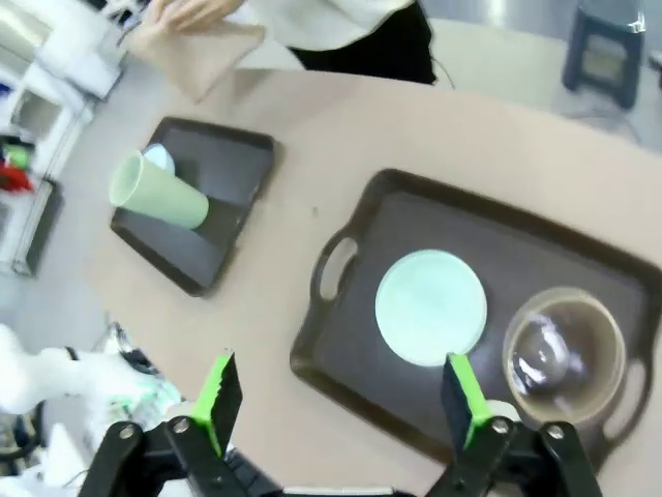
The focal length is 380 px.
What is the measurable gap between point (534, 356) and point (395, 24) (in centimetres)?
64.1

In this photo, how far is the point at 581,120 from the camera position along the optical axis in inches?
43.78

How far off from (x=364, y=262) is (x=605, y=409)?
1.112 feet

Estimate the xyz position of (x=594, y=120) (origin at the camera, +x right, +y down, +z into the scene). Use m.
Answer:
(0.955, -0.504, 1.089)

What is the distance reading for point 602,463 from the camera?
275 millimetres

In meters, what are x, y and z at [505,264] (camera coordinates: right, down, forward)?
(0.190, 0.008, 0.392)

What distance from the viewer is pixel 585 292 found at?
344 mm

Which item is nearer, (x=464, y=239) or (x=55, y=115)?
(x=464, y=239)

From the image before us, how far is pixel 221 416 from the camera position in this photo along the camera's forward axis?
0.364ft

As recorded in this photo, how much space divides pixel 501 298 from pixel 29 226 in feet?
14.138

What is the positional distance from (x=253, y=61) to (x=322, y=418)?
84.41 inches

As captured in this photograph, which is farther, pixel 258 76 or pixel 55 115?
pixel 55 115

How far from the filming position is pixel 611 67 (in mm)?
1001

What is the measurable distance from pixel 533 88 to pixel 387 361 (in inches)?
52.51

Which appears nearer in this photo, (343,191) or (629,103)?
(343,191)

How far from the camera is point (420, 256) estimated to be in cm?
38.1

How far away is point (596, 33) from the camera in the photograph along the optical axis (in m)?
0.868

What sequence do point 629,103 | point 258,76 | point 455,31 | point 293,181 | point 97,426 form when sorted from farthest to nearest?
point 455,31 > point 629,103 > point 97,426 > point 258,76 > point 293,181

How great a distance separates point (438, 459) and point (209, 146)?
63.6 centimetres

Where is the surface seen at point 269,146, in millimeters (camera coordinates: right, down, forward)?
(-106, -177, 578)

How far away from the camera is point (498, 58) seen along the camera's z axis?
132.8 cm

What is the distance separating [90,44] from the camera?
2851 mm

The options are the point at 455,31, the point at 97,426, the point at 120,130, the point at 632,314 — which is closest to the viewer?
the point at 632,314
